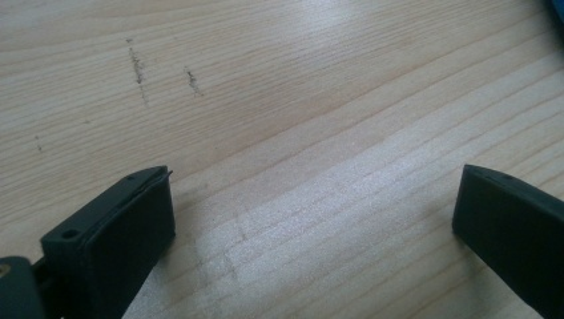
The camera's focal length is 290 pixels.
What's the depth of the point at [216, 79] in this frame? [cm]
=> The depth is 12.6 centimeters.
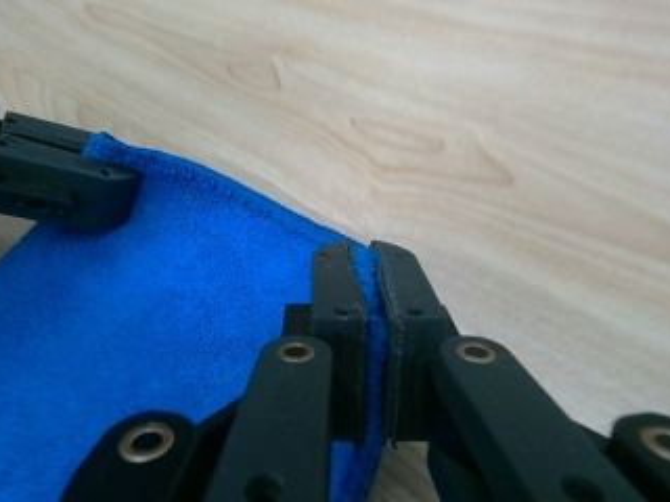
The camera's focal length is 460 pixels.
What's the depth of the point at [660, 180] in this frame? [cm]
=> The depth is 13.4 centimeters.
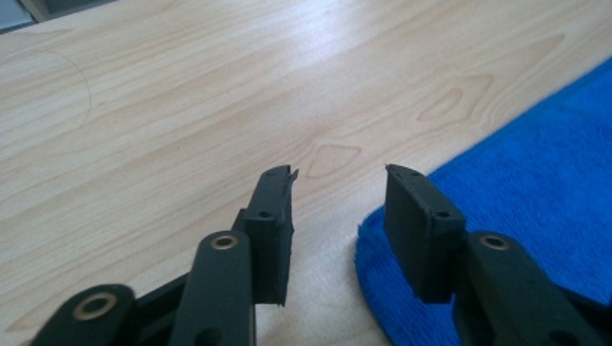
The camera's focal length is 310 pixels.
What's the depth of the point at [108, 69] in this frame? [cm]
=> The depth is 18.1 centimeters.
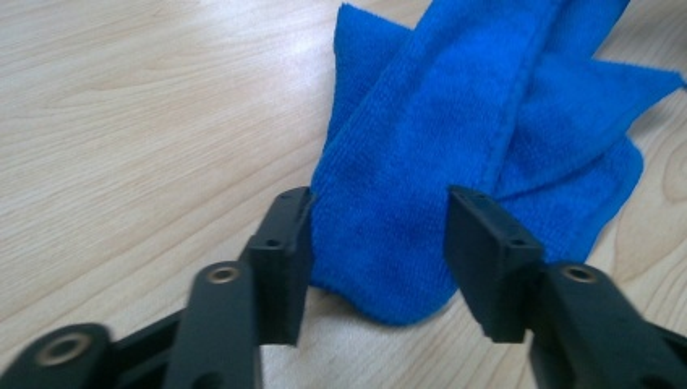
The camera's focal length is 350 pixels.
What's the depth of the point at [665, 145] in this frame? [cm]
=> The depth is 17.8 centimeters.
